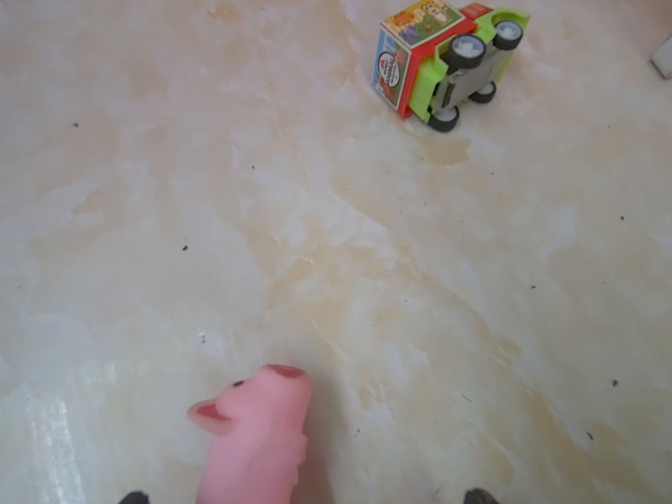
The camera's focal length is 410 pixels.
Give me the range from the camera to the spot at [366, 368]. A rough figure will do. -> 14 centimetres
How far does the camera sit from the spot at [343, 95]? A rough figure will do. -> 18 centimetres
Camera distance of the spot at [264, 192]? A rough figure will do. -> 16 centimetres
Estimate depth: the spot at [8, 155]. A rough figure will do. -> 15 centimetres
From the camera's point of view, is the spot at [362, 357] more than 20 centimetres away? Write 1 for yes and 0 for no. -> 0
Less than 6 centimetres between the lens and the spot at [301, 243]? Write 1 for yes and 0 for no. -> 0
